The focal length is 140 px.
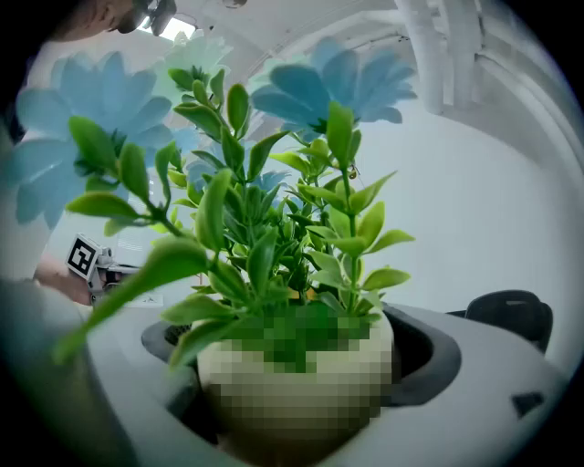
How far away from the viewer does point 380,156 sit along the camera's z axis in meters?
0.569

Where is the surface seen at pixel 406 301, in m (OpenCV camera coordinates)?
(0.443, 0.268, 0.414)

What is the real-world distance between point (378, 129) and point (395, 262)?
2.302ft

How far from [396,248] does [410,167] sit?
37.4cm

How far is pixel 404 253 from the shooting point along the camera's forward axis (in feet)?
1.501

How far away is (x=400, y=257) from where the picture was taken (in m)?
0.467

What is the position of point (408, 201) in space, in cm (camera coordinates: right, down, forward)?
(48.5, -13.3, 47.2)

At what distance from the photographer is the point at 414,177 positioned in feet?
1.504

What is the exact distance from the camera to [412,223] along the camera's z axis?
0.451 meters

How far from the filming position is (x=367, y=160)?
2.023 feet

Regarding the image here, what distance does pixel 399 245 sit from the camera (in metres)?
0.475

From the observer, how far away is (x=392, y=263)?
0.481m

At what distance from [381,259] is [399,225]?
6.26 inches

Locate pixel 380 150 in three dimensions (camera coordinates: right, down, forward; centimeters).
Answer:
(44.7, -42.5, 57.5)

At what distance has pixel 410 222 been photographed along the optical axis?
459mm
